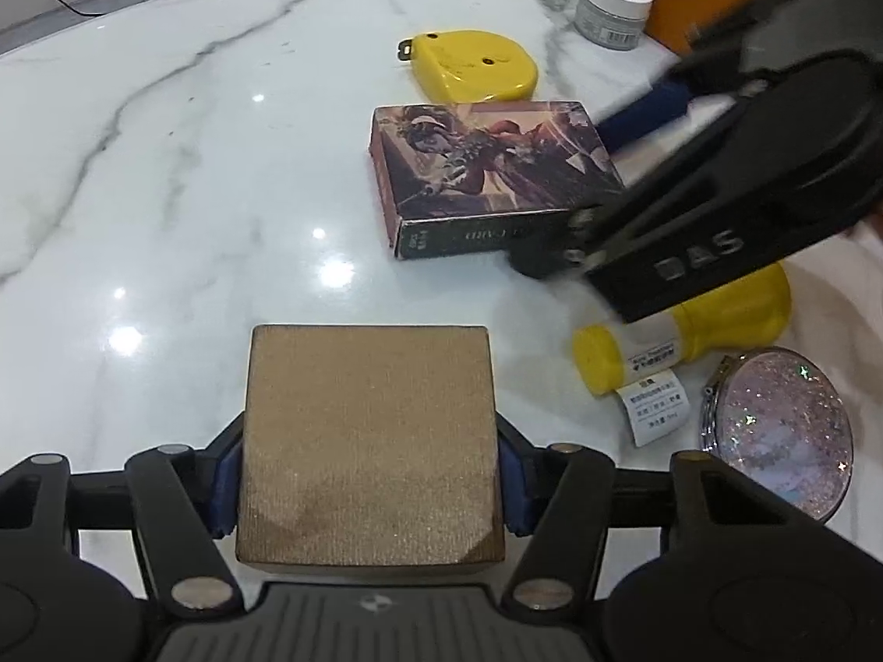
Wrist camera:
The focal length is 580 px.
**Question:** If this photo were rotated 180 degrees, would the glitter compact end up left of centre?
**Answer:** Yes

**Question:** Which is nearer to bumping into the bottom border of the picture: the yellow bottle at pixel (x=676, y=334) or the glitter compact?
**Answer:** The glitter compact

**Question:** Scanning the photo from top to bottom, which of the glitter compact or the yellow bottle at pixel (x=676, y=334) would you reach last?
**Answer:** The glitter compact

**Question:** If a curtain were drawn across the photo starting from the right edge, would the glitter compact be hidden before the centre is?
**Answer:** Yes

